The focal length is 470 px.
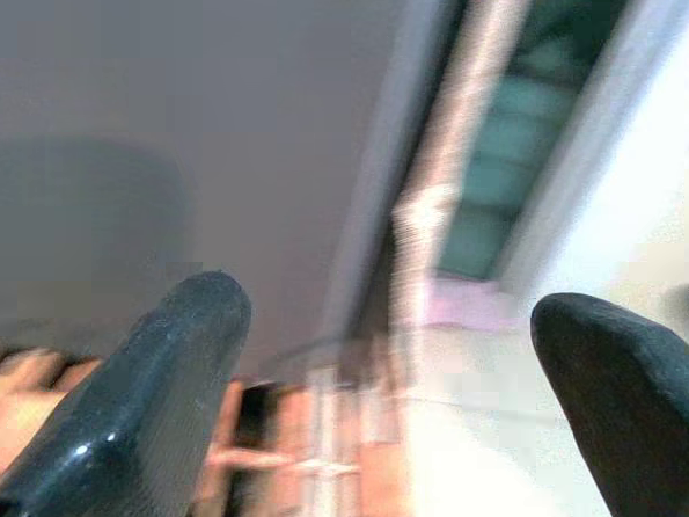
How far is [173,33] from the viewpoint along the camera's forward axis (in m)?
0.208

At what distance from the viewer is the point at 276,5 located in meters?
0.202

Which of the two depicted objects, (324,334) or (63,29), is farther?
(324,334)

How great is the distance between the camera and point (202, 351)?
7.6 centimetres

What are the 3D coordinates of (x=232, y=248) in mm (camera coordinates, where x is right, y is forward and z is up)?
(-64, 272, 5)

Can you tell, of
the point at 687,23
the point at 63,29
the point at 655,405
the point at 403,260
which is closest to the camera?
the point at 655,405

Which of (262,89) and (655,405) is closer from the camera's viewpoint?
(655,405)

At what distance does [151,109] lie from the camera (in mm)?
227

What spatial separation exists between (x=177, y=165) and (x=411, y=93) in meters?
0.122

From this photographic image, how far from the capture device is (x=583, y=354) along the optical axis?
83 mm

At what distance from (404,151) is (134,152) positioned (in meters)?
0.135

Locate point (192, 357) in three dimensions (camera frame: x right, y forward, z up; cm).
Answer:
(-2.3, 7.2, -1.5)

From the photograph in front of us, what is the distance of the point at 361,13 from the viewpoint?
0.669 feet

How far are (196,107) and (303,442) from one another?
221 mm

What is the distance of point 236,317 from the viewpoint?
0.094 m

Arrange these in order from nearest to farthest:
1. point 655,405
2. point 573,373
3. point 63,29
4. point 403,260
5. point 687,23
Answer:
1. point 655,405
2. point 573,373
3. point 63,29
4. point 403,260
5. point 687,23

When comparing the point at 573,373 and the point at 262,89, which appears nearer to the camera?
the point at 573,373

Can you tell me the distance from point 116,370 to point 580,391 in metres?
0.076

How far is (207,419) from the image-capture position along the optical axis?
82 millimetres

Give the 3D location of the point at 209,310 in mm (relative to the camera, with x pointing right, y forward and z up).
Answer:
(-23, 82, -9)

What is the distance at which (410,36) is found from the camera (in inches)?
8.22

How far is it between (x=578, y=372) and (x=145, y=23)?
0.706 ft
